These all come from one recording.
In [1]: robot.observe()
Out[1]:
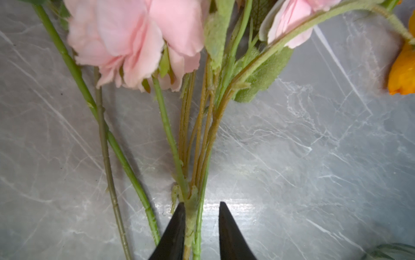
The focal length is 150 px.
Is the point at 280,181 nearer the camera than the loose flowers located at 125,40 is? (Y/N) N.
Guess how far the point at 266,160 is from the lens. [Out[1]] 0.135 m.
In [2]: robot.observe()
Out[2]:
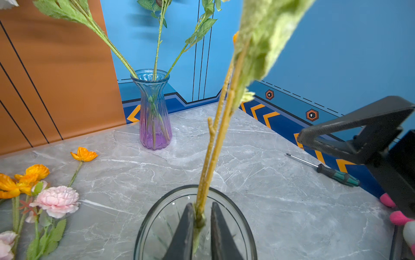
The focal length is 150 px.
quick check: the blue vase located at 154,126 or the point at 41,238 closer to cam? The point at 41,238.
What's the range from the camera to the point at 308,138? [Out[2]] 0.141 m.
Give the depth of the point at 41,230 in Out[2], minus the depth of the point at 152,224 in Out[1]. 0.154 m.
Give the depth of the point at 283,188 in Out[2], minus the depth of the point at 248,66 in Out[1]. 0.333 m.
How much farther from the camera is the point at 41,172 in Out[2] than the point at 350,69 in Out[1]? 0.199 m.
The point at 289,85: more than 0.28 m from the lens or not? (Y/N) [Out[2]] Y.
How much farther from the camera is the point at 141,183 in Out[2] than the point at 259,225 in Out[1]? 0.249 m.
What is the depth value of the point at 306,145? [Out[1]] 0.137 m.
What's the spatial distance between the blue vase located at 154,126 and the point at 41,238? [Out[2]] 0.305 m.
